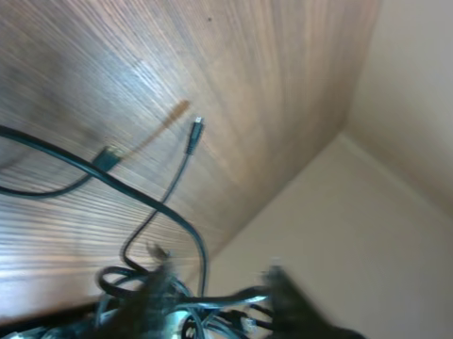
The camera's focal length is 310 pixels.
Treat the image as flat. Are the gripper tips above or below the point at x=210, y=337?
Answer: Above.
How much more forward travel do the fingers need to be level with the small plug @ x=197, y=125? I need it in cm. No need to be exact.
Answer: 30cm.
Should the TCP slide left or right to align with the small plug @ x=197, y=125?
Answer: Left!
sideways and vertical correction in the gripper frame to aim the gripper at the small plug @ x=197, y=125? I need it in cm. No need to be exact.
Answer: Left by 3cm, then down by 5cm.
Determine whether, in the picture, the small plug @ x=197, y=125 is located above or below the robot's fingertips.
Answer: Above.
